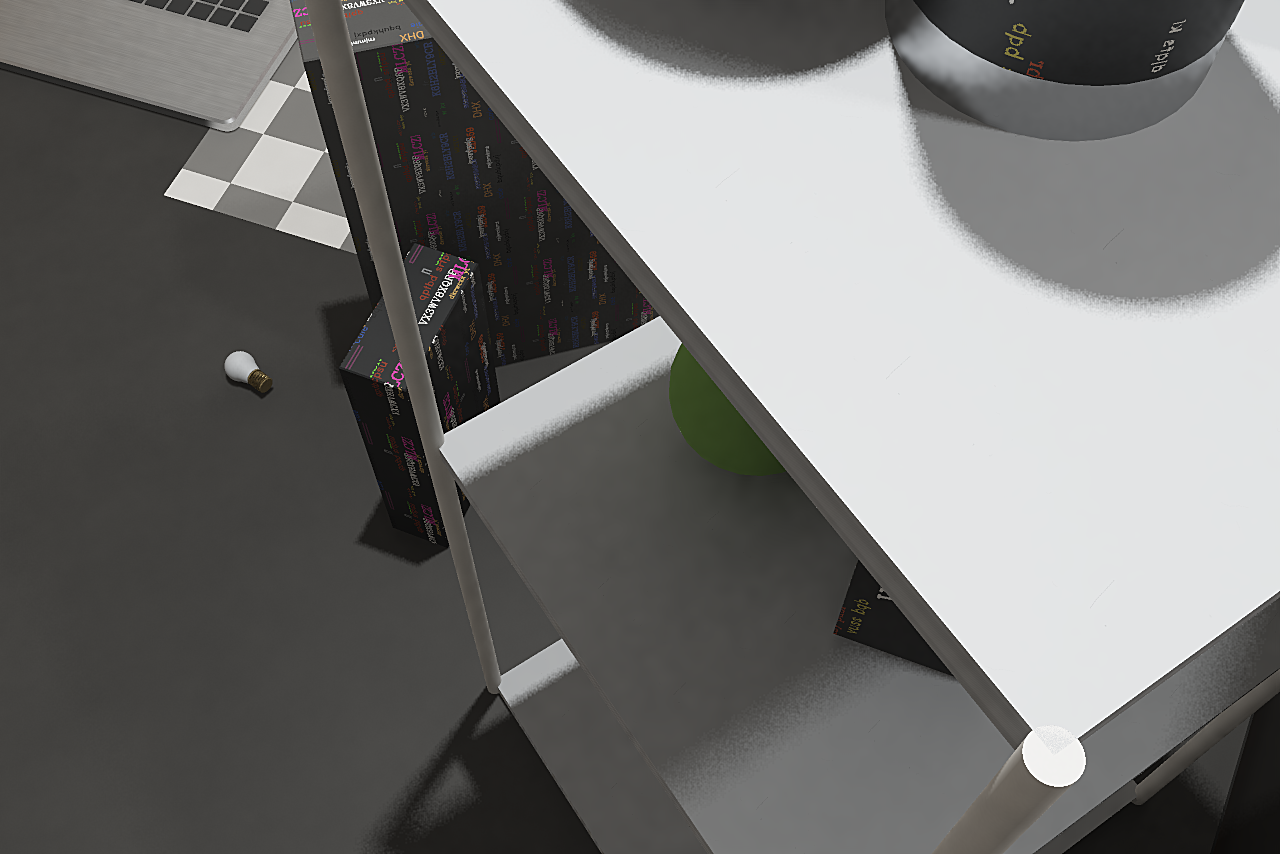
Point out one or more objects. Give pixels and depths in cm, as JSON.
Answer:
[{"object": "bulb", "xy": [247, 371], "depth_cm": 90.9}]

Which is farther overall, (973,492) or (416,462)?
(416,462)

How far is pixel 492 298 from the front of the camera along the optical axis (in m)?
0.863

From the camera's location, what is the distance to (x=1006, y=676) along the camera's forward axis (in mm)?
210

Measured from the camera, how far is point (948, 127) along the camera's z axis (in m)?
0.267

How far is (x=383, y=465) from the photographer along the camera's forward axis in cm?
79.1

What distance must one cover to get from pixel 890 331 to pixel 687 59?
2.94 inches

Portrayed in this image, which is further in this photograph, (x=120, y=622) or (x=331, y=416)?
(x=331, y=416)

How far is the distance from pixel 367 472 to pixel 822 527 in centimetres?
42.9

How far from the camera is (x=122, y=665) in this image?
82.2 cm

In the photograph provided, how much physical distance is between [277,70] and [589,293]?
1.192 feet

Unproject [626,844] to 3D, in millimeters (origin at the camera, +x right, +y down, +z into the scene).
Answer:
(-8, 232, 760)

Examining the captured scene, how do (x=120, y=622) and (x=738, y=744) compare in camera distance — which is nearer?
(x=738, y=744)

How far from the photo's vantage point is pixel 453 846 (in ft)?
2.525

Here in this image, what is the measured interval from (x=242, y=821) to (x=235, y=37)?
611 millimetres

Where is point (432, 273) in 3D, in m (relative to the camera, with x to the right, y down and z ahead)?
(-0.112, -0.083, 0.737)

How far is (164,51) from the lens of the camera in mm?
1061

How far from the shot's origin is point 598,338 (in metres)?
0.935
